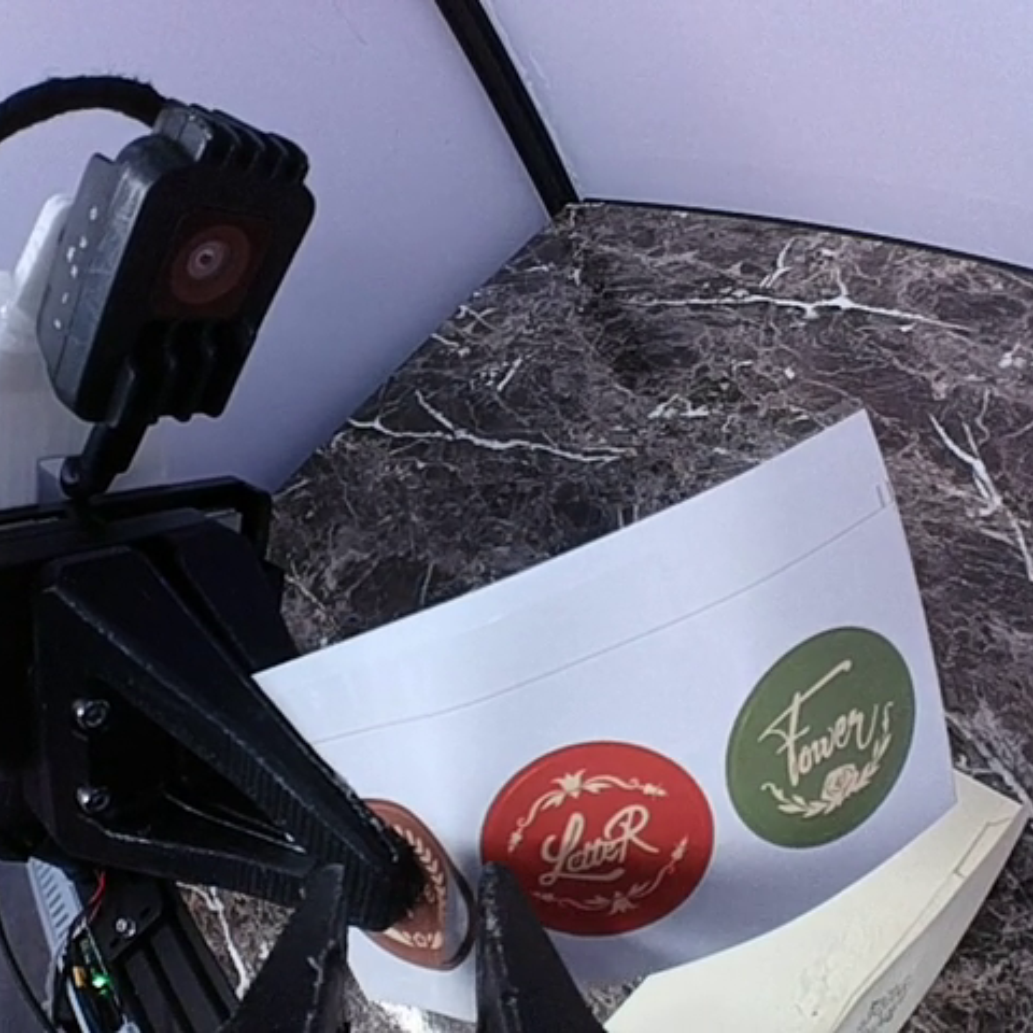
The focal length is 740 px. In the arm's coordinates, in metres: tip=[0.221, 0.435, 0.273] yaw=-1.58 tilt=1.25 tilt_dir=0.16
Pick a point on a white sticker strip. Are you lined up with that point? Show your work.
White sticker strip: at (666, 625)
Where the gripper would land if lowered straight down: (684, 1004)
Offset right in the picture ≈ 0.043 m (as if seen from straight overhead; perspective puts the point's pixel left of the landing spot)
Offset up in the picture ≈ 0.022 m
Picture right, in the arm's axes = (cos(yaw), sin(yaw)) = (cos(-1.58), sin(-1.58)) = (-0.009, -1.000)
Picture up, in the arm's axes = (-sin(yaw), cos(yaw)) = (1.000, -0.009)
Move = offset right × picture right + offset up × picture up = 0.043 × (-0.009, -1.000) + 0.022 × (1.000, -0.009) = (0.022, -0.043) m
Goal = tip + move = (0.221, 0.435) + (0.022, -0.043) = (0.243, 0.392) m
Length of the move = √(0.022² + (-0.043)²) = 0.048 m
Lined up (within 0.02 m)? 0.048 ≥ 0.02, so no
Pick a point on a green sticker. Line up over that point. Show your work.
Green sticker: at (821, 737)
Where the gripper would land if lowered straight down: (684, 1004)
Offset right in the picture ≈ 0.059 m
Offset up in the picture ≈ 0.010 m
Picture right, in the arm's axes = (cos(yaw), sin(yaw)) = (cos(-1.58), sin(-1.58)) = (-0.009, -1.000)
Picture up, in the arm's axes = (-sin(yaw), cos(yaw)) = (1.000, -0.009)
Move = offset right × picture right + offset up × picture up = 0.059 × (-0.009, -1.000) + 0.010 × (1.000, -0.009) = (0.009, -0.059) m
Goal = tip + move = (0.221, 0.435) + (0.009, -0.059) = (0.230, 0.376) m
Length of the move = √(0.009² + (-0.059)²) = 0.060 m
Lined up before the move (within 0.02 m)? 0.060 ≥ 0.02, so no
